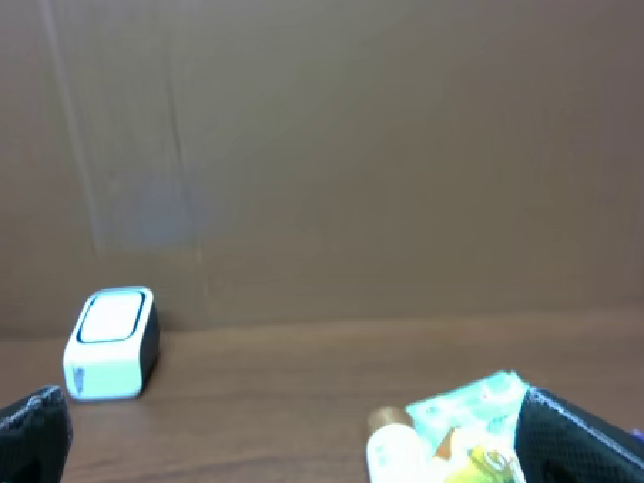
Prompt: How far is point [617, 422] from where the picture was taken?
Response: ~0.446 m

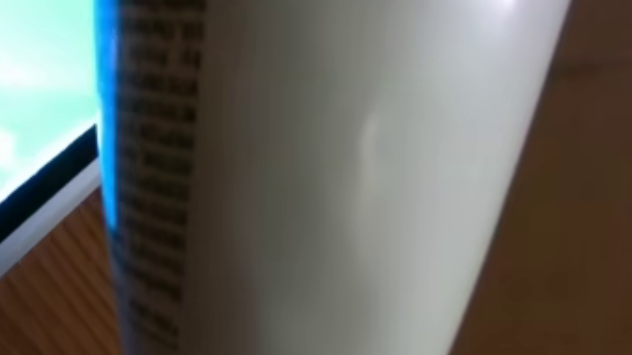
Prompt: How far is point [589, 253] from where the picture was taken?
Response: ~0.259 m

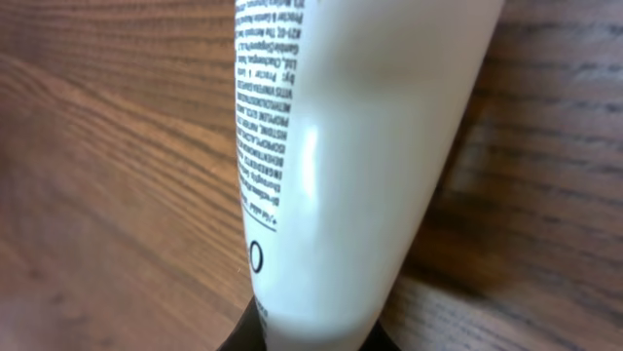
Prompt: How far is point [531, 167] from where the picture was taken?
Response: ~0.077 m

